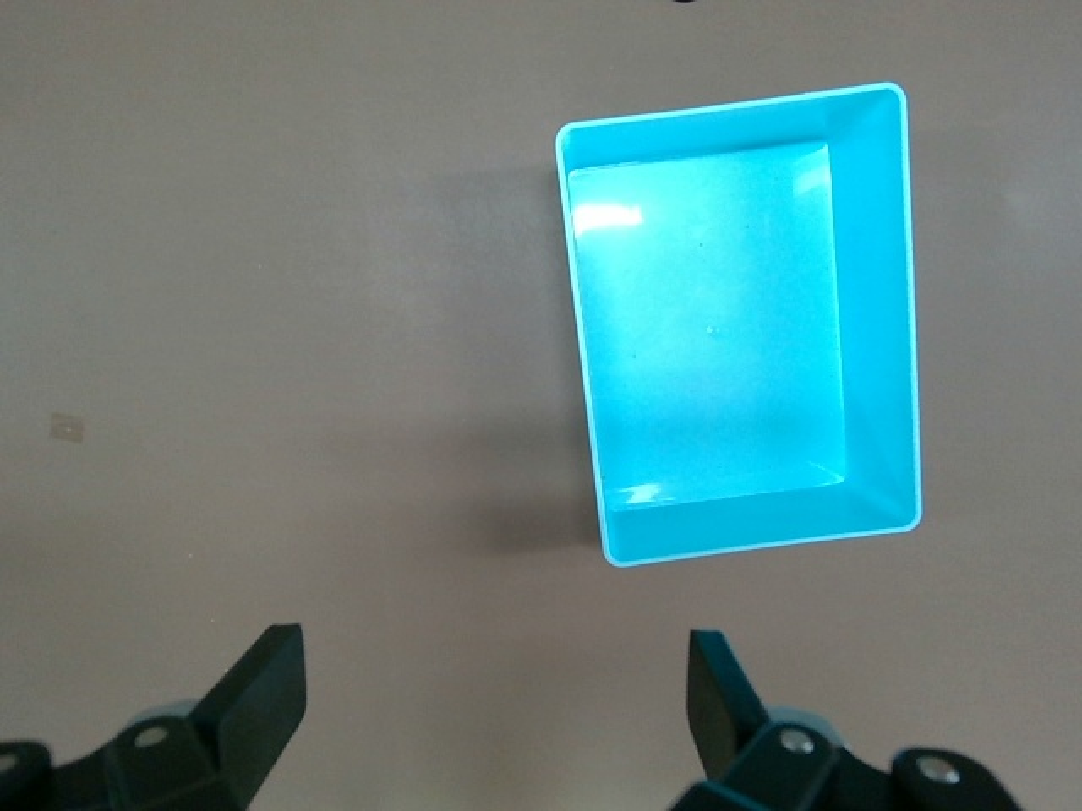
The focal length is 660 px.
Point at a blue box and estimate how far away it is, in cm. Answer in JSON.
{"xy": [741, 232], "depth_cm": 55.1}
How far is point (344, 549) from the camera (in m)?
0.586
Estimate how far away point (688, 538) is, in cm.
52.7
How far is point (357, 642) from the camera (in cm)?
59.9
